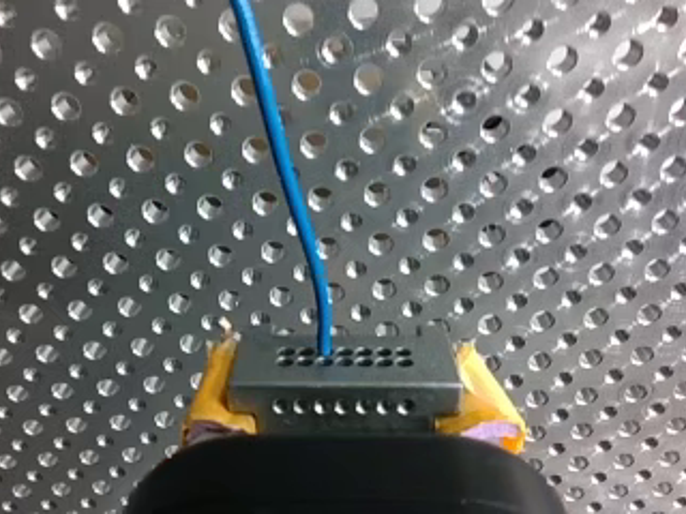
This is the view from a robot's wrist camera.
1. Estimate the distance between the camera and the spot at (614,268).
Approximately 9.5 in.
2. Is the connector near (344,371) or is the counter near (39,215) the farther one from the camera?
That's the counter.
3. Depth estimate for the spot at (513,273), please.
About 9.5 in from the camera.
